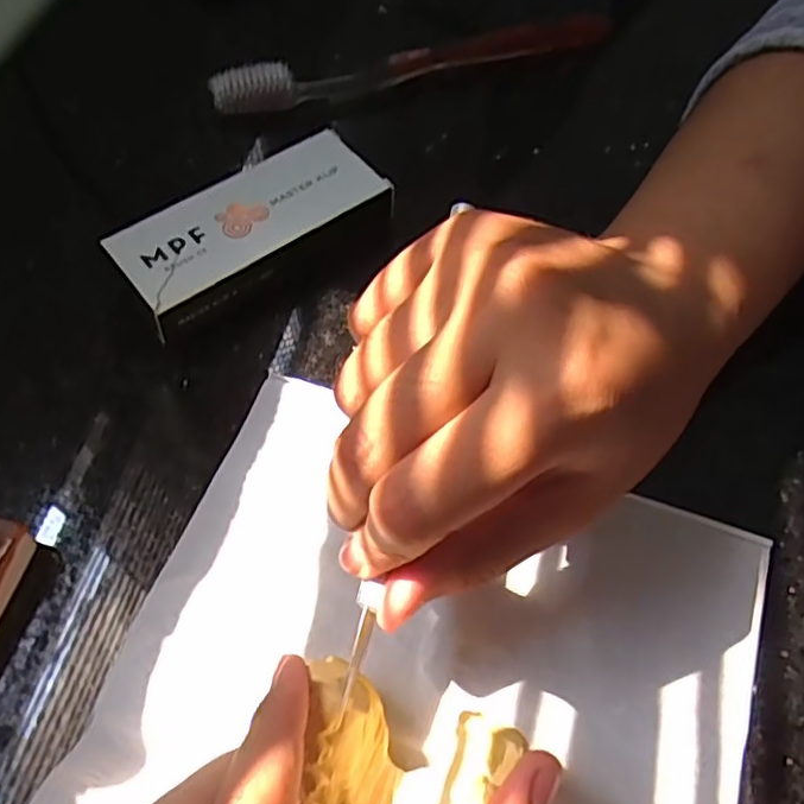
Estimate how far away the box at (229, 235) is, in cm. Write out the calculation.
Edge pixels: (136, 293), (380, 174)
True size across the view: about 10.3 cm
Apparent size = sqrt((380 - 136)^2 + (293 - 174)^2) = 271 px
Focal length: about 720 px
Distance from the camera = focal length * true size / apparent size = 720 * 10.3 / 271 = 27.4 cm
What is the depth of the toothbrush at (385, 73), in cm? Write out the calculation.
Edge pixels: (209, 94), (607, 34)
True size across the view: about 18.6 cm
Apparent size = sqrt((607 - 209)^2 + (94 - 34)^2) = 402 px
Distance from the camera = focal length * true size / apparent size = 720 * 18.6 / 402 = 33.3 cm
